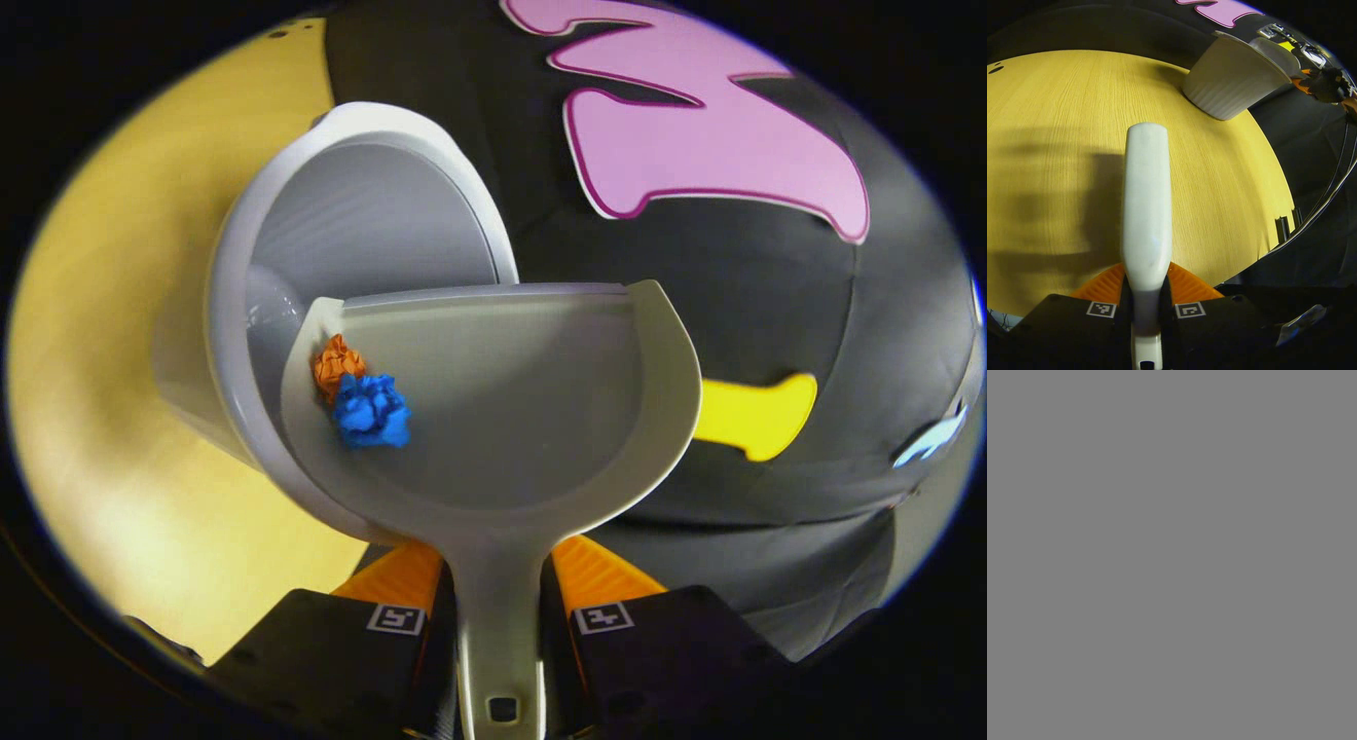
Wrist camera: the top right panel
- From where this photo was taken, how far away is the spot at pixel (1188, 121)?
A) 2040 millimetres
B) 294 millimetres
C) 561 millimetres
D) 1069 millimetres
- B
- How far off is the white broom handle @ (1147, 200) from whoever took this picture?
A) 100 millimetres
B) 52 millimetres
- A
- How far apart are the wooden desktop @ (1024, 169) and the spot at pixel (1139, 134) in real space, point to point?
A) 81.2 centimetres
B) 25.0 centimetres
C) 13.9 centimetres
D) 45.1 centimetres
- C
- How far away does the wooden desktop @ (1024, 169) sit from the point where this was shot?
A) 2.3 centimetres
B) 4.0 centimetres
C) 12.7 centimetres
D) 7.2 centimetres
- C
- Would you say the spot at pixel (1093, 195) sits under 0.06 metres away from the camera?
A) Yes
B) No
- B
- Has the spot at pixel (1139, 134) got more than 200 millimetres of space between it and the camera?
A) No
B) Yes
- A
